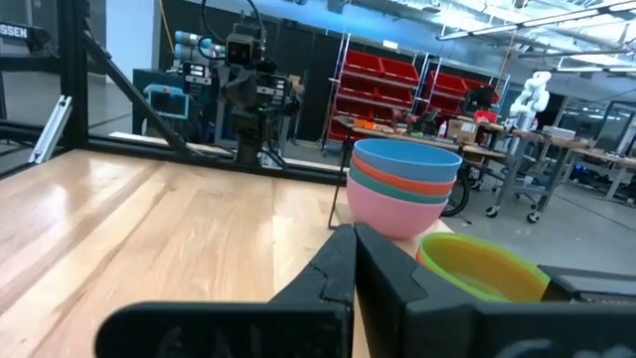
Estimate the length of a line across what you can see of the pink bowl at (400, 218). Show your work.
Actual span: about 12.0 cm
Edges: (348, 200), (433, 224)
Apparent span = sqrt((433 - 348)^2 + (224 - 200)^2) = 88 px
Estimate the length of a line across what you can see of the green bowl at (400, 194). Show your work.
Actual span: about 12.5 cm
Edges: (349, 172), (439, 203)
Apparent span = sqrt((439 - 349)^2 + (203 - 172)^2) = 95 px
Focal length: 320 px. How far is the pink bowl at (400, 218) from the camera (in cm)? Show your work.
Depth = focal length * actual span / apparent span = 320 * 12.0 / 88 = 43.6 cm
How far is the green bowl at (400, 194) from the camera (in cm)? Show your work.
Depth = focal length * actual span / apparent span = 320 * 12.5 / 95 = 42.1 cm
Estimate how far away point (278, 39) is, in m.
4.508
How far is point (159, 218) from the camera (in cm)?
47.5
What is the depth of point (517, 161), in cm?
349.2
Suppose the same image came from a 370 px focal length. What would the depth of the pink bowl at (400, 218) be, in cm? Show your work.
Depth = focal length * actual span / apparent span = 370 * 12.0 / 88 = 50.5 cm
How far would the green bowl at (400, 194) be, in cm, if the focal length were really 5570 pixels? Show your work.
Depth = focal length * actual span / apparent span = 5570 * 12.5 / 95 = 732.9 cm
